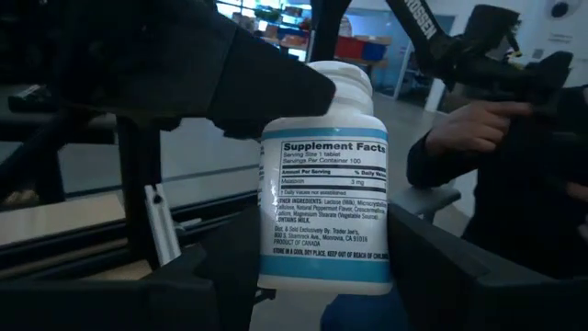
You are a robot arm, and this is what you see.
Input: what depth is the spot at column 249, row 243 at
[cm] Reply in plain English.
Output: The distance between the lens and the spot at column 249, row 243 is 8.5 centimeters.
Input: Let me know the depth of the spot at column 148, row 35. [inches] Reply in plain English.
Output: The z-distance from the camera to the spot at column 148, row 35 is 3.7 inches.
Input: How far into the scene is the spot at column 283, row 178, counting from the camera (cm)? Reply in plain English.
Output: Looking through the camera, the spot at column 283, row 178 is about 10.3 centimeters away.
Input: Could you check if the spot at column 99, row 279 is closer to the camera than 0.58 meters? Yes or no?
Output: Yes.
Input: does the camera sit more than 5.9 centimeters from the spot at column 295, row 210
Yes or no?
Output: Yes.
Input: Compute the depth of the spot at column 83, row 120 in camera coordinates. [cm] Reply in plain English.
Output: Measured from the camera, the spot at column 83, row 120 is 27.2 centimeters away.
